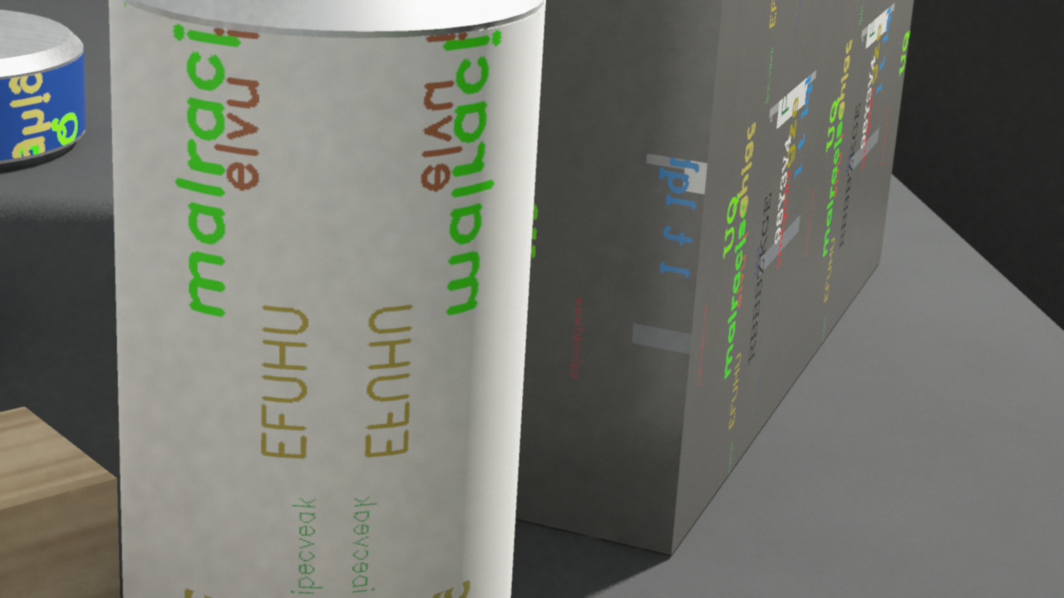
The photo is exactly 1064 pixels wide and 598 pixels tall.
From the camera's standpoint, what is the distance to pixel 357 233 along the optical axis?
0.269 meters

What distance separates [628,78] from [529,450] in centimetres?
7.9

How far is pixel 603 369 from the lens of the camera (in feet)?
1.188

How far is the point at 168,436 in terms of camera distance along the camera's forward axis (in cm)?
28.8

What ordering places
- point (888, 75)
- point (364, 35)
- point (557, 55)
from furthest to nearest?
point (888, 75) > point (557, 55) > point (364, 35)

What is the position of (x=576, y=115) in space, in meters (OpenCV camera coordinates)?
(0.008, -0.034, 0.348)

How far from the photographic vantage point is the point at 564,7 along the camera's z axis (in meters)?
0.342

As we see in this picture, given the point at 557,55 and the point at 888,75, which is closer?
the point at 557,55

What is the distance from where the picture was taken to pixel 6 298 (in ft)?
1.573

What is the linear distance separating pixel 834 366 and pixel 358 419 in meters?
0.213

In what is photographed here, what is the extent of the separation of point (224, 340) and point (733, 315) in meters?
0.136

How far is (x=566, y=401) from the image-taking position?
367mm

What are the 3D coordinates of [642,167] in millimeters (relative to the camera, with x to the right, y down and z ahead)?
(20, -24, 346)

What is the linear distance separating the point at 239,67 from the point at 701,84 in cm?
10.4

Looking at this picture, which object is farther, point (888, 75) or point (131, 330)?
point (888, 75)

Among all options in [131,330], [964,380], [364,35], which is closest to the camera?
[364,35]

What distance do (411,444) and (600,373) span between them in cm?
8.4

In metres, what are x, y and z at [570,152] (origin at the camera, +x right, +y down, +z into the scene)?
(0.007, -0.027, 0.350)

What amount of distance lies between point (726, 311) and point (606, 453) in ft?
0.123

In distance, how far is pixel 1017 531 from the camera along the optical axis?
1.276 feet

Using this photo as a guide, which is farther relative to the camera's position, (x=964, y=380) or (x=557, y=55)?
(x=964, y=380)

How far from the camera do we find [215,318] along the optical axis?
27.6cm

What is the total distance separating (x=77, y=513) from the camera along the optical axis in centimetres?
32.8
